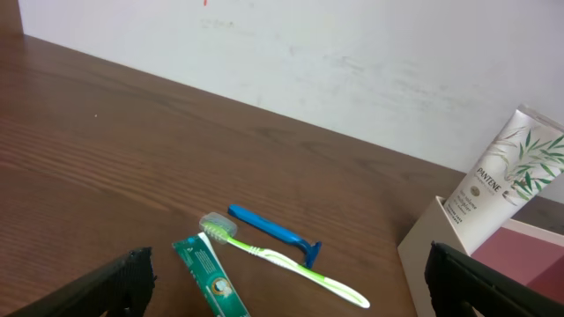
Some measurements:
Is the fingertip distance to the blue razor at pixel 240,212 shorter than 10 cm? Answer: No
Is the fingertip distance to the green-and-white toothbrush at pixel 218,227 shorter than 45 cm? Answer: Yes
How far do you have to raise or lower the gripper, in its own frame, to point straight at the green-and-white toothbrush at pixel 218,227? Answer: Down by 12.3 cm
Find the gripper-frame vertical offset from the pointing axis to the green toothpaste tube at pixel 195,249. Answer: Down by 12.3 cm
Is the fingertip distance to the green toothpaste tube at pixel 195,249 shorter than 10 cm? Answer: No
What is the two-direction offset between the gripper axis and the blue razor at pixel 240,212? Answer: Left by 5.0 cm; down by 12.6 cm
